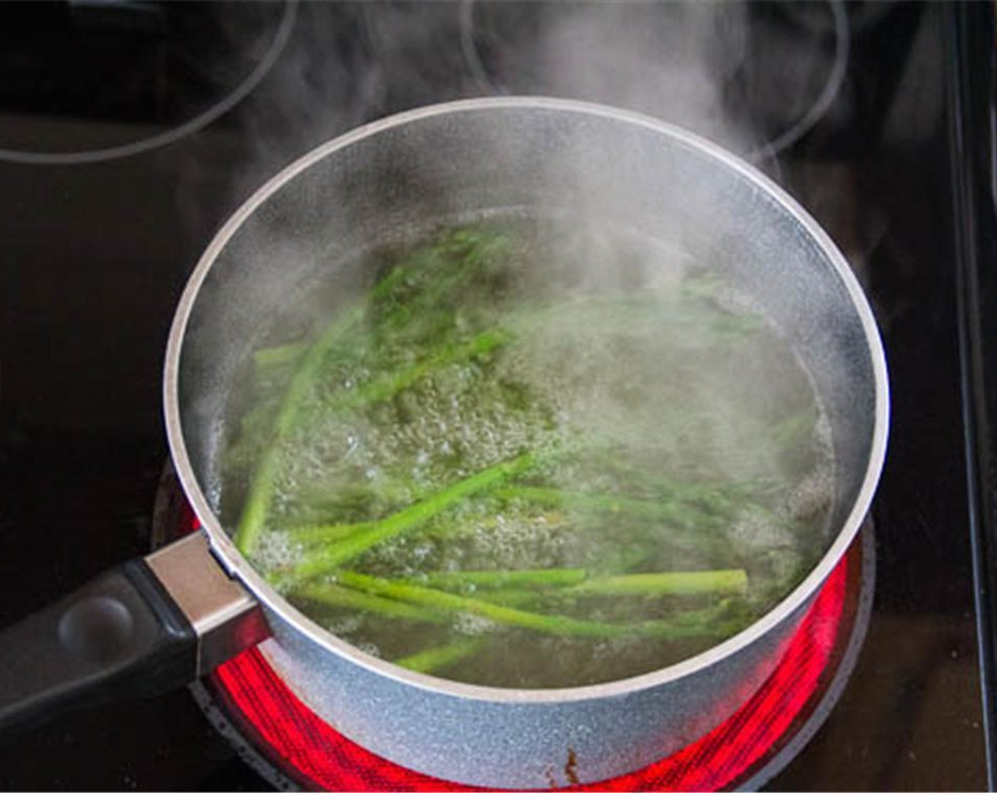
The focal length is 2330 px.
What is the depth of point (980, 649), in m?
0.707
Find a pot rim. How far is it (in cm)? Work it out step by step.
Location: (471, 689)
Opposite edges: (168, 400), (886, 435)
Span in pixels = sqrt((886 - 168)^2 + (435 - 400)^2) = 719 px
Real span: about 19.1 cm
Distance = focal length * real span / span in pixels = 2330 * 19.1 / 719 = 61.9 cm
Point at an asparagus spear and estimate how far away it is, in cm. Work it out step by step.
Location: (540, 620)
Opposite edges: (337, 578), (726, 632)
Span in pixels = sqrt((726 - 337)^2 + (632 - 578)^2) = 393 px
Real span: about 11.2 cm
Distance = focal length * real span / span in pixels = 2330 * 11.2 / 393 = 66.4 cm
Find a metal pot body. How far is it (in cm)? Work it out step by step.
Location: (583, 187)
Opposite edges: (513, 98), (539, 786)
Span in pixels = sqrt((539 - 513)^2 + (786 - 98)^2) = 688 px
Real span: about 20.4 cm
Distance = focal length * real span / span in pixels = 2330 * 20.4 / 688 = 69.1 cm
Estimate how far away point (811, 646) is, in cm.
70.6
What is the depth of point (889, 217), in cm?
77.9
